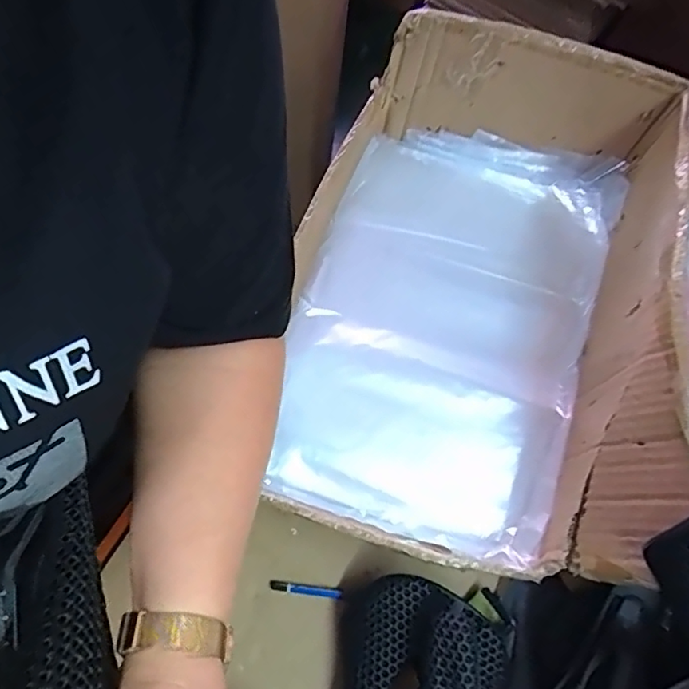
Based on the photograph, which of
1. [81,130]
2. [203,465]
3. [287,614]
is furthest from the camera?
[287,614]

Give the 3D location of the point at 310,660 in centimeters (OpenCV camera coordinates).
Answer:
(-3.1, 28.1, 48.4)

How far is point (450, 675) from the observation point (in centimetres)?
40.5

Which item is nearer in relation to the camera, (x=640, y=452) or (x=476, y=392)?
(x=640, y=452)

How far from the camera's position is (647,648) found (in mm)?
432

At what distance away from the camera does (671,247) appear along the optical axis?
42.7 cm

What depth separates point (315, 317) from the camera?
55.4 cm

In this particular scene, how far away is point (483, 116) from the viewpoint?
0.58 meters

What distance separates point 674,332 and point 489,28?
1.008 feet

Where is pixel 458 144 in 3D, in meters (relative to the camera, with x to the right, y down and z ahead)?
(0.125, -0.220, 0.613)

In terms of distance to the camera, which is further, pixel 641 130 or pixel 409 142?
pixel 409 142

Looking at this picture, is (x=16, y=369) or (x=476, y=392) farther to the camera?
(x=476, y=392)

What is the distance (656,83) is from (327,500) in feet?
1.50

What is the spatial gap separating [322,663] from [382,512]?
14.3cm

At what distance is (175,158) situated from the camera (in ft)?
0.60

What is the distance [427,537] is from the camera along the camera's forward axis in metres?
0.49

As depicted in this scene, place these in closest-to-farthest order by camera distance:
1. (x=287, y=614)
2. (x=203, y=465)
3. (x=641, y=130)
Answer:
(x=203, y=465), (x=287, y=614), (x=641, y=130)

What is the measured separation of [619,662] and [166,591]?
38.1 centimetres

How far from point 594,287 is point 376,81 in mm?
301

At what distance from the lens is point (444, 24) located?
0.51 m

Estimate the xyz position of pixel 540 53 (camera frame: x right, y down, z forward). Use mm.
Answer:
(175, -261, 501)

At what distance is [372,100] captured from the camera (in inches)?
21.88

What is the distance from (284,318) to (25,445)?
0.16 m
